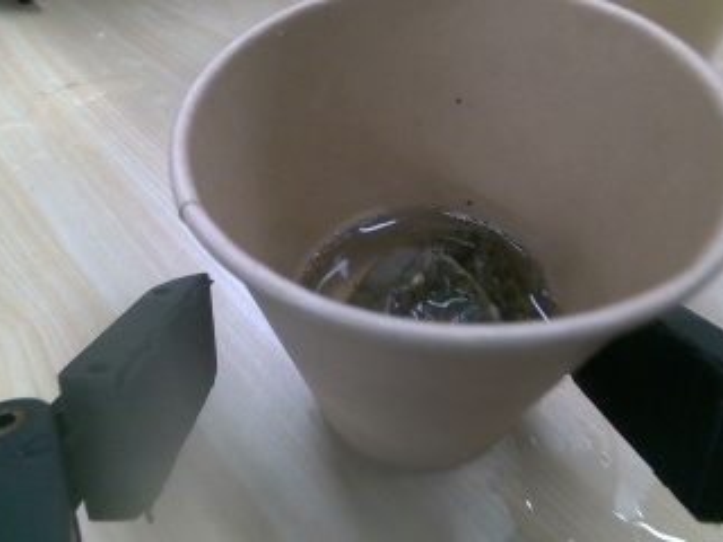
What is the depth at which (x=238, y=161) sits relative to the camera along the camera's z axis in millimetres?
82

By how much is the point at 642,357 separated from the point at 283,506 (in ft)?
0.266

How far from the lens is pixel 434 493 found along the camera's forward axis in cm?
11.2

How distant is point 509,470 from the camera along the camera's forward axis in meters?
0.114

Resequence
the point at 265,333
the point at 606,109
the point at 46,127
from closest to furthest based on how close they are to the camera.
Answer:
the point at 606,109 → the point at 265,333 → the point at 46,127

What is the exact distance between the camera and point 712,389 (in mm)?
64

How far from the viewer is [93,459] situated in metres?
0.064

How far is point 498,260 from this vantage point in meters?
0.096

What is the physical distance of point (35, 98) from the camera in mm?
218

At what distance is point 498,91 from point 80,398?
8.8cm

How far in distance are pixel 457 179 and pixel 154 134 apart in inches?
5.85

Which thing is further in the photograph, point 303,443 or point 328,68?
point 303,443

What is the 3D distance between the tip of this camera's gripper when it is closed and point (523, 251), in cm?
3.2

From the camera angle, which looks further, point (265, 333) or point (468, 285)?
point (265, 333)

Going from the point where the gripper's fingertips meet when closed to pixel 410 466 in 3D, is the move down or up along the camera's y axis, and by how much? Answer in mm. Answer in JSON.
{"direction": "down", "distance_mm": 38}

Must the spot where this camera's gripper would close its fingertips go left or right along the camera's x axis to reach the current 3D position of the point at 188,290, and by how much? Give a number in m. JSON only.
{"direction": "left", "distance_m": 0.036}

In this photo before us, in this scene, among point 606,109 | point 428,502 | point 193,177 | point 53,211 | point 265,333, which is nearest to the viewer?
point 193,177

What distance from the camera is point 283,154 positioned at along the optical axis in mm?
94

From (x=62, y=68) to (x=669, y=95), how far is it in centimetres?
26.0

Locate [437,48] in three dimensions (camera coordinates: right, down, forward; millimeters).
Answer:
(15, -43, 95)

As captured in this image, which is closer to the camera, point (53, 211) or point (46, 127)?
point (53, 211)

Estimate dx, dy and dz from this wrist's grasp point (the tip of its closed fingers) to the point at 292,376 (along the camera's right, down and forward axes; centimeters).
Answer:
(-2.4, 2.2, 1.8)

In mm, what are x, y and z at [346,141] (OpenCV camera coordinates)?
(-3, -28, 105)

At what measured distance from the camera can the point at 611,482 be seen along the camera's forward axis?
112mm

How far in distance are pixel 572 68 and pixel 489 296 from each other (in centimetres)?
4.3

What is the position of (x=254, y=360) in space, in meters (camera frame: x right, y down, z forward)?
(-0.030, 0.024, 0.134)

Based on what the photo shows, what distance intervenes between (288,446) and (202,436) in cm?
2.2
